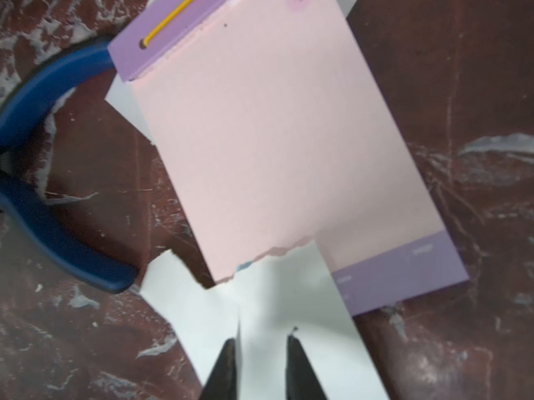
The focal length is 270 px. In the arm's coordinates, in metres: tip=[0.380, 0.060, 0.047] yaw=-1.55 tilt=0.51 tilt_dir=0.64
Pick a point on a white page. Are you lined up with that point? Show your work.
White page: at (282, 295)
Going straight down, the gripper lands at: (277, 323)
Gap right in the picture ≈ 0.002 m
Gap up in the picture ≈ 0.012 m
Picture right, in the arm's axes = (cos(yaw), sin(yaw)) = (cos(-1.55), sin(-1.55)) = (0.021, -1.000)
Picture up, in the arm's axes = (-sin(yaw), cos(yaw)) = (1.000, 0.021)
Move = gap right * picture right + gap up * picture up = 0.002 * (0.021, -1.000) + 0.012 * (1.000, 0.021) = (0.012, -0.002) m
Target = tip + move = (0.380, 0.060) + (0.012, -0.002) = (0.392, 0.058) m
Distance to move = sqrt(0.012^2 + (-0.002)^2) = 0.012 m
Lined up (within 0.02 m)? 0.012 < 0.02, so yes
